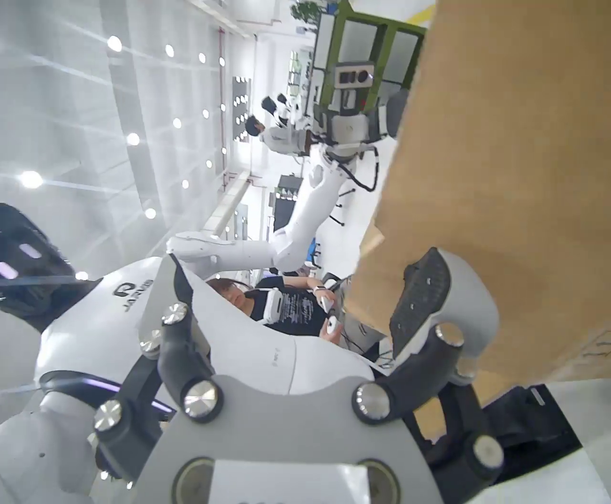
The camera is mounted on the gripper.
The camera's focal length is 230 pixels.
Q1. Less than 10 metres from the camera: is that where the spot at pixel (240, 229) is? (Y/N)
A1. Y

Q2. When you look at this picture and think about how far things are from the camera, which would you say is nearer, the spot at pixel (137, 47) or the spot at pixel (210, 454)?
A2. the spot at pixel (210, 454)

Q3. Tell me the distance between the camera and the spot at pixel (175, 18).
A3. 4.27 metres

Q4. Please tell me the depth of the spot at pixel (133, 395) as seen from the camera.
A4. 0.07 metres

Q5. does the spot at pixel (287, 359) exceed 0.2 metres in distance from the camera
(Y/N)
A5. Y

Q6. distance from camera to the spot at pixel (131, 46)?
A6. 3.58 metres

